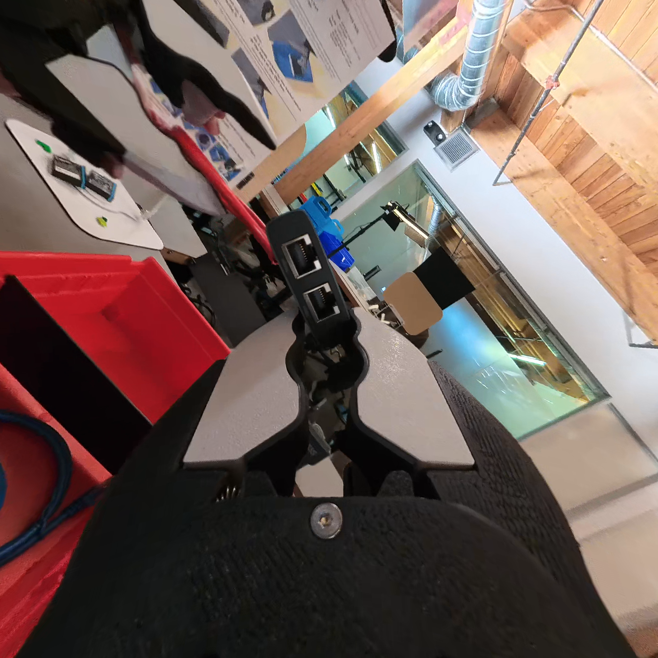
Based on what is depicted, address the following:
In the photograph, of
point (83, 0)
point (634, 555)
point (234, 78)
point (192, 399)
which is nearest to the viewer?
point (192, 399)

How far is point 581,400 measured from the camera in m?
3.29

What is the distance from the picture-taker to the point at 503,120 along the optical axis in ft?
11.00

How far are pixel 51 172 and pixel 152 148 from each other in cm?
46.6

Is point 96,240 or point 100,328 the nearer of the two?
point 100,328

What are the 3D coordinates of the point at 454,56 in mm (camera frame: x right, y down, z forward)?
(1122, -2434, 2465)

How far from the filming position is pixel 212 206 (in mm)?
174

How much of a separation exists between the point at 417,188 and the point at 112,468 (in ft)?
14.60

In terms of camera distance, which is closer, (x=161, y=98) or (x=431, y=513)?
(x=431, y=513)

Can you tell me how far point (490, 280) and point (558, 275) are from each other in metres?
0.69

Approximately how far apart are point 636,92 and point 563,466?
3.66 m

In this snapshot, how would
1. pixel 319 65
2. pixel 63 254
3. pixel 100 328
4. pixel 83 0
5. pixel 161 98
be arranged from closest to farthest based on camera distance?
1. pixel 83 0
2. pixel 63 254
3. pixel 100 328
4. pixel 161 98
5. pixel 319 65

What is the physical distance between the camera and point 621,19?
6.351 feet

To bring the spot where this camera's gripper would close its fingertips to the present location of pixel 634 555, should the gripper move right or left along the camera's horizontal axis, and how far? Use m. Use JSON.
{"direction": "right", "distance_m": 3.424}

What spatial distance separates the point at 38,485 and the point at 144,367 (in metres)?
0.17

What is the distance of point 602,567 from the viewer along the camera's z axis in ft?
10.44

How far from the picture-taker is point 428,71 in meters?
2.48

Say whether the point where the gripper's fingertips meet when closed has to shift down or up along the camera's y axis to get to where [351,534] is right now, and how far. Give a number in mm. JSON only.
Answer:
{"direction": "down", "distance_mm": 44}

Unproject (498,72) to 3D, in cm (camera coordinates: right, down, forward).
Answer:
(185.6, -281.0, 302.4)

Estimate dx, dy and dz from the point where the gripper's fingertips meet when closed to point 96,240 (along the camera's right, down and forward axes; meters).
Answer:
(-0.365, -0.132, 0.290)

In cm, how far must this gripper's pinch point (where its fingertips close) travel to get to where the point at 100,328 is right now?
35.3

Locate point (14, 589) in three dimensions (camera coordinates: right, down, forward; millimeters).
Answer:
(-205, 170, 180)

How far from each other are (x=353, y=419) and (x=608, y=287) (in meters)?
4.35

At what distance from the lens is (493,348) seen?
3.52 m

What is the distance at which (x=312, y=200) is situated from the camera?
7.057 feet

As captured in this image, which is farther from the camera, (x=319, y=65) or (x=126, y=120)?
(x=319, y=65)

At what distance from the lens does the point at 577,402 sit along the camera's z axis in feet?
10.85
